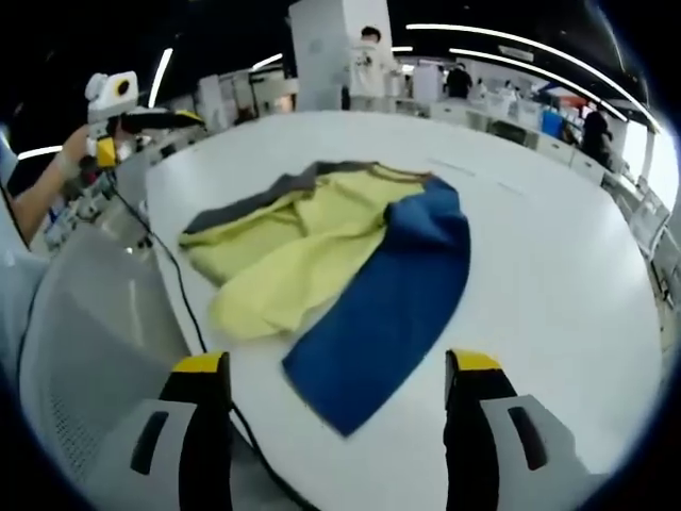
The image puts point x=283, y=285 at a depth of 20cm.
The z-distance from the camera to point x=152, y=325 is 21cm.
Measured point to point, point x=171, y=200 and point x=283, y=285 are 54cm apart.
